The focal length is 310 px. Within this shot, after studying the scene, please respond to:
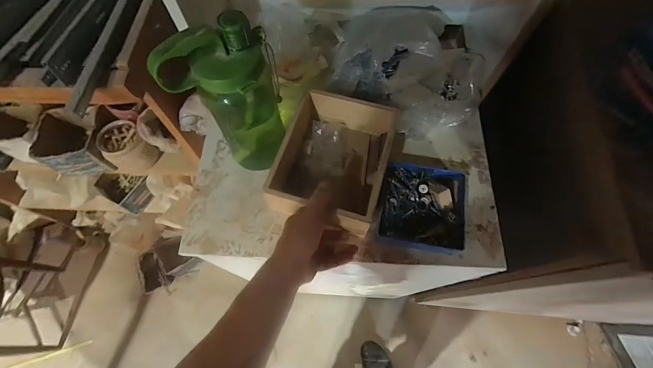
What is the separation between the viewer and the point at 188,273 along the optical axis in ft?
4.534

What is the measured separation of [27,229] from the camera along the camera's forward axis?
149.7cm

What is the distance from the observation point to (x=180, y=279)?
4.544 feet

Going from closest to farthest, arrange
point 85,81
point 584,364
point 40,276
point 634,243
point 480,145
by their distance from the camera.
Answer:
point 634,243 < point 85,81 < point 480,145 < point 584,364 < point 40,276

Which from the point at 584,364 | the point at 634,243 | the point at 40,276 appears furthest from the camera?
the point at 40,276

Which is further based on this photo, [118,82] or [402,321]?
[402,321]

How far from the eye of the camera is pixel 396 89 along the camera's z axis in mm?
546

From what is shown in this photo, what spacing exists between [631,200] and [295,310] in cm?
112.6

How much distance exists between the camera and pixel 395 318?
1.314m

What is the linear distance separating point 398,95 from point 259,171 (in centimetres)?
28.6

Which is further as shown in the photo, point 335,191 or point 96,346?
point 96,346

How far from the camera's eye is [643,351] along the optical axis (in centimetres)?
113.1

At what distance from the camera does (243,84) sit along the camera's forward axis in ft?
1.220

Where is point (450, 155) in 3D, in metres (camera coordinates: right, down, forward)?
(0.233, -0.053, 0.580)

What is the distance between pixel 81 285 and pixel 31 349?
0.274 m

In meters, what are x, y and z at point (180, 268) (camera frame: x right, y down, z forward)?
(-0.648, 0.374, 1.367)

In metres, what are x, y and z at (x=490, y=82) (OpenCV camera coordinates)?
(0.285, -0.176, 0.535)

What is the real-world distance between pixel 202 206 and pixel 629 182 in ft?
1.983

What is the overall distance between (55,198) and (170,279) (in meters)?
0.539

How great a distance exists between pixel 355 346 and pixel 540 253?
102.4cm

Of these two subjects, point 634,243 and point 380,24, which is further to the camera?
point 380,24

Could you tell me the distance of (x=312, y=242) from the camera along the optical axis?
39.8 cm

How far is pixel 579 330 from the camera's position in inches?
50.86
